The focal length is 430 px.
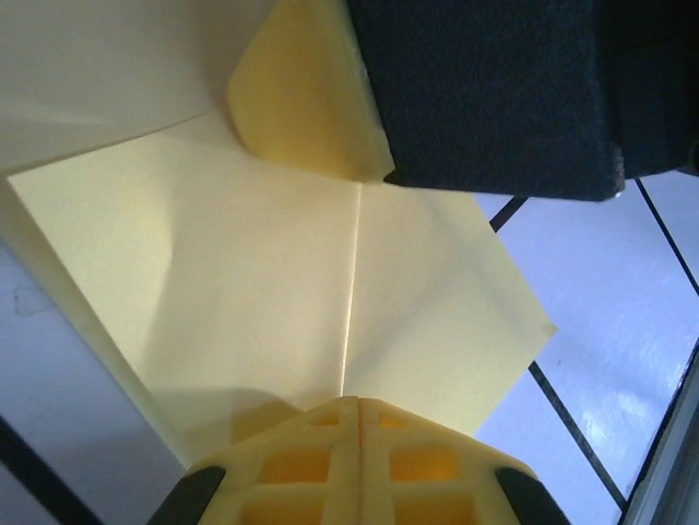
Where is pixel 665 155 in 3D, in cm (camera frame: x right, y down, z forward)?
(4.9, -1.7, 6.6)

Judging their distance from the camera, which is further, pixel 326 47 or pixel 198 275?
pixel 198 275

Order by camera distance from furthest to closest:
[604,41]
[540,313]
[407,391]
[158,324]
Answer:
[540,313]
[407,391]
[158,324]
[604,41]

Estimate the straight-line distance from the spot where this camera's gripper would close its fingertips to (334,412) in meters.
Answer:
0.013

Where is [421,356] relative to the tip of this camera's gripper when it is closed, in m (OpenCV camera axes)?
(0.017, -0.011, 0.015)

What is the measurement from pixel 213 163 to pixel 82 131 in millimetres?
24

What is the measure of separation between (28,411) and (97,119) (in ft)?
0.175

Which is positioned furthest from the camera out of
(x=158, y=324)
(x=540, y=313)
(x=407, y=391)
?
(x=540, y=313)

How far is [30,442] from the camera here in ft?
0.229

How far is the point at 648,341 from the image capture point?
15.8cm

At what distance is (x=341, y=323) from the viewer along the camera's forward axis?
100 mm

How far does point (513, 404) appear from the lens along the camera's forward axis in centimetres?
12.1

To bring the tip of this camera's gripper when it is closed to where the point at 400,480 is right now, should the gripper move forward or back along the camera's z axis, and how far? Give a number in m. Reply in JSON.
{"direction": "back", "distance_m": 0.022}

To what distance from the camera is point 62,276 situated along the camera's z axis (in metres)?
0.075

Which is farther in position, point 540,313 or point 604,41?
point 540,313

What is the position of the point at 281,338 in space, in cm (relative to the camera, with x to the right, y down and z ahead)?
(-1.4, 1.6, 9.2)

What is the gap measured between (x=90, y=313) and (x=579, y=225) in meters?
0.148

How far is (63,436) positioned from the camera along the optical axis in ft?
0.236

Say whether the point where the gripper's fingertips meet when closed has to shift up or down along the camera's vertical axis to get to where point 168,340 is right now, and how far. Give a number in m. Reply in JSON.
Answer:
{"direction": "up", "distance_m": 0.020}

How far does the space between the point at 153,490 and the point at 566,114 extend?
91 mm

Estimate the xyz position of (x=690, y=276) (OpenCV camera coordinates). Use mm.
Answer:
(145, 5, 181)

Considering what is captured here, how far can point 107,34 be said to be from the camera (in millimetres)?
85

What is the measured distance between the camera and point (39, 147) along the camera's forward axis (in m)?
0.077

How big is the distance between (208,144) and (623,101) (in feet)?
0.249

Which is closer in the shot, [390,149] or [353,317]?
[390,149]

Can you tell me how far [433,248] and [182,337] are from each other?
0.067 meters

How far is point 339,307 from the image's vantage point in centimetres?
10.0
